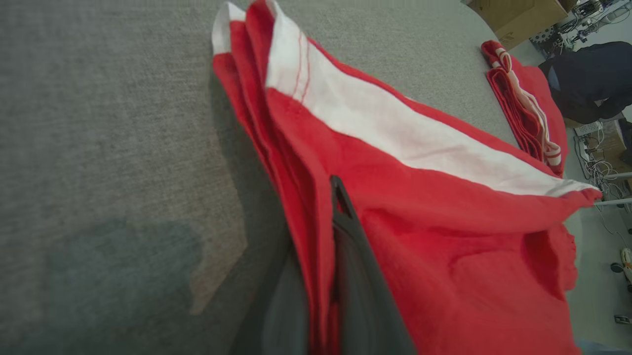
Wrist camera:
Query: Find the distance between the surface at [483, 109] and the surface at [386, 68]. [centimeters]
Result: Close to 13 centimeters.
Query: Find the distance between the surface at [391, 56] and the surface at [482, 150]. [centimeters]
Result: Close to 9 centimeters.
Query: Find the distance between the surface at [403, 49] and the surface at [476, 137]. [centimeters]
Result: Close to 8 centimeters.
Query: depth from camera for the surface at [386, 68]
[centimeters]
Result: Maybe 16 centimeters.
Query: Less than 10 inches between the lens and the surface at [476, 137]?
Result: Yes
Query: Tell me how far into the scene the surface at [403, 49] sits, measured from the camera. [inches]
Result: It's about 7 inches away.
